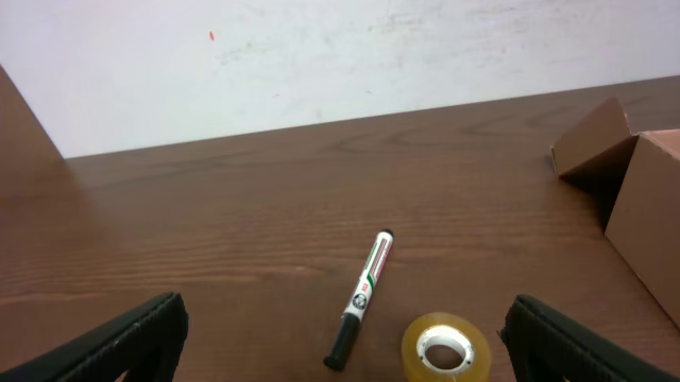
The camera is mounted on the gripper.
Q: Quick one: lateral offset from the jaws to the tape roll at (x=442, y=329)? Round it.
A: right 7 cm
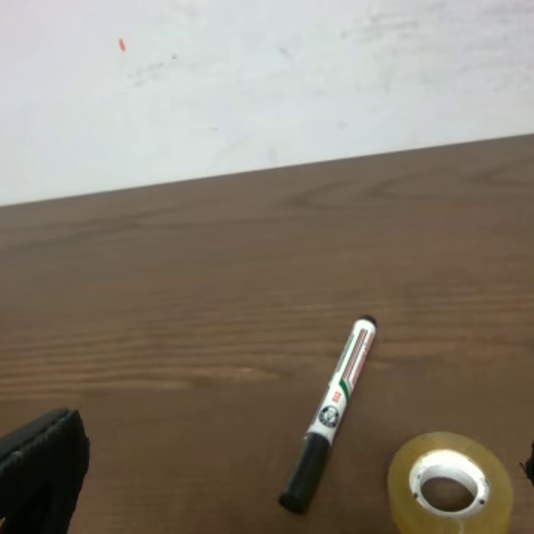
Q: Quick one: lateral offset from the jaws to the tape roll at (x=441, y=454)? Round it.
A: right 7 cm
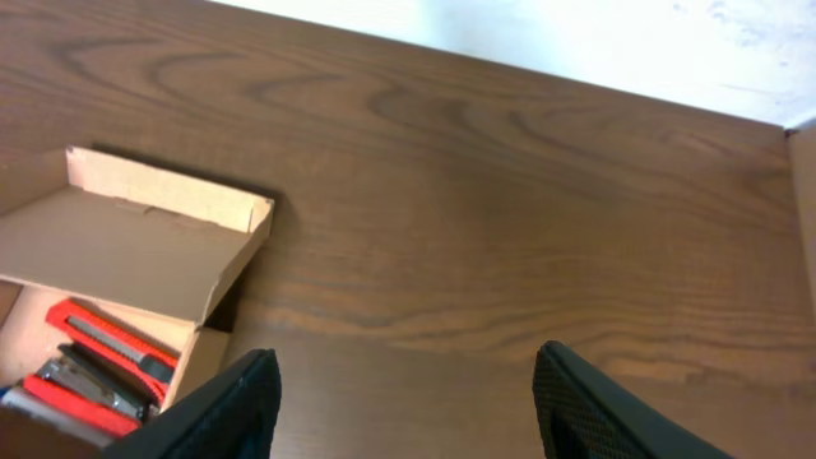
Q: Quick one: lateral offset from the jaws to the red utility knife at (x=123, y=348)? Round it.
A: left 25 cm
